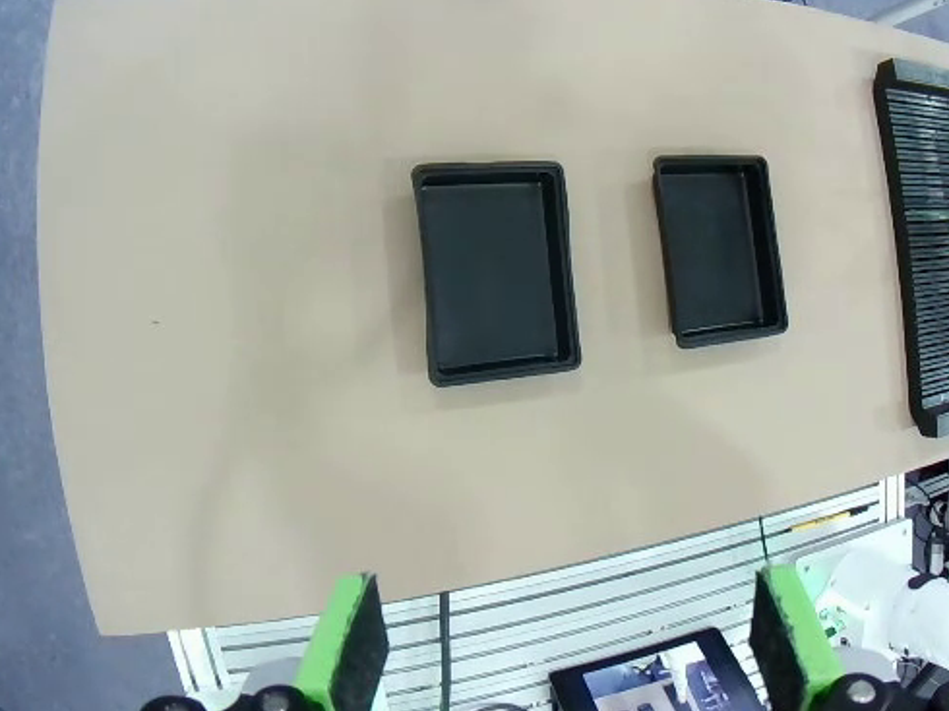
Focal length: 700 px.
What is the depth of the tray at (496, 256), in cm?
63.2
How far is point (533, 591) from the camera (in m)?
0.805
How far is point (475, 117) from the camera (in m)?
0.611
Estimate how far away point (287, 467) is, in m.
0.568
